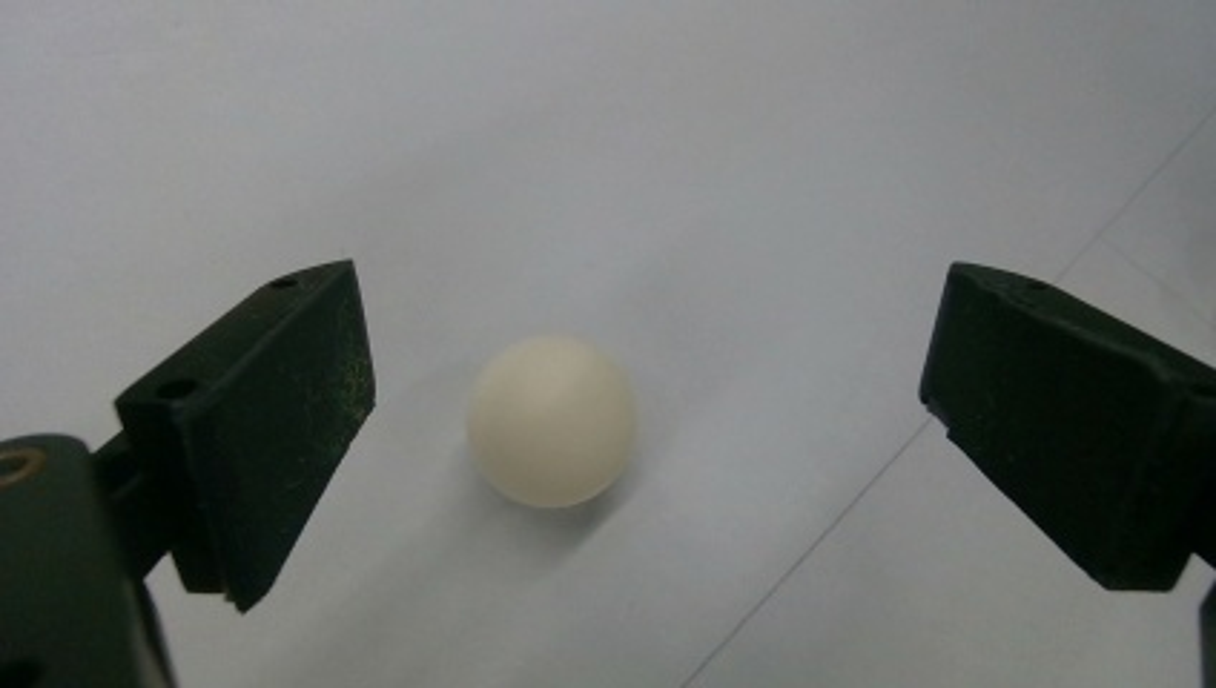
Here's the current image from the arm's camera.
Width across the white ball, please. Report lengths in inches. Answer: 1.5 in.
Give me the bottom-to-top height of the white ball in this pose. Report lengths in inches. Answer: 1.4 in.
